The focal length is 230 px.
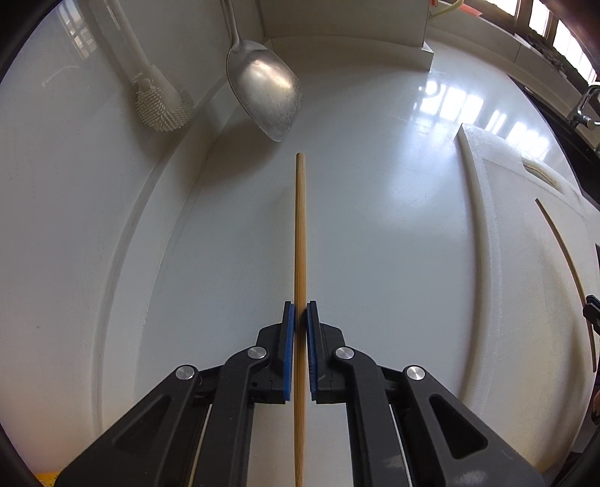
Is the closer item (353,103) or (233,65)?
(233,65)

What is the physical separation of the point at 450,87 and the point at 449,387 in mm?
376

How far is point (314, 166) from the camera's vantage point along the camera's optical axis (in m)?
0.176

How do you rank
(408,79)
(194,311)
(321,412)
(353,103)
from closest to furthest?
(321,412)
(194,311)
(353,103)
(408,79)

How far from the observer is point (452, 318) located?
12.2 centimetres

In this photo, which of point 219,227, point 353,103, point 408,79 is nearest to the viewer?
point 219,227

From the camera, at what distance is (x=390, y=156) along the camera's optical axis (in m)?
0.174

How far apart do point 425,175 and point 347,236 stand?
9.1 centimetres

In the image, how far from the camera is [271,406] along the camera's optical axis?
0.382 ft

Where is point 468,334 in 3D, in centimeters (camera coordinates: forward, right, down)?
(11.5, 11.2, 5.6)

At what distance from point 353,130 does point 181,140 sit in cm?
15.4

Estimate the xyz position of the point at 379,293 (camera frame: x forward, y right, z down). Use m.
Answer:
(0.135, 0.049, 0.027)

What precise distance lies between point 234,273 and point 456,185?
19.0cm

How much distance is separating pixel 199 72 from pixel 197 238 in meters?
0.161

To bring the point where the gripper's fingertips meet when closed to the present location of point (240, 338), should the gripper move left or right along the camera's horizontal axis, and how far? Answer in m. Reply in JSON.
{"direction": "left", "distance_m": 0.037}

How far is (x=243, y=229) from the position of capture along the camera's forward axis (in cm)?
16.2

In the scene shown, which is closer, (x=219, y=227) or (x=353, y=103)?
(x=219, y=227)

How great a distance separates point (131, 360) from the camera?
12.5cm

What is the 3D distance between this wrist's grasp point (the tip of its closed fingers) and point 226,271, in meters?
0.057

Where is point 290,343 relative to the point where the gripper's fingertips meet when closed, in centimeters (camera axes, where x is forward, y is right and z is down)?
(-4.2, -0.4, 0.3)

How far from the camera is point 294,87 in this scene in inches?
6.95

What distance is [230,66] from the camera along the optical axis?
117 millimetres

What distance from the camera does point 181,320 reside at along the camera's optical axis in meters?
0.141

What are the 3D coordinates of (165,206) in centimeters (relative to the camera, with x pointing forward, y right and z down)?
(15.7, -10.6, -3.5)

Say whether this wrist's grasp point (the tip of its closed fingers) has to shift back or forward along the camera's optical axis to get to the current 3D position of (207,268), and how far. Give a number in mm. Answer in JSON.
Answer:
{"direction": "forward", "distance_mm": 23}

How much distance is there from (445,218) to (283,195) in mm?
126

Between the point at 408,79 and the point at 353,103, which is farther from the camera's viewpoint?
the point at 408,79
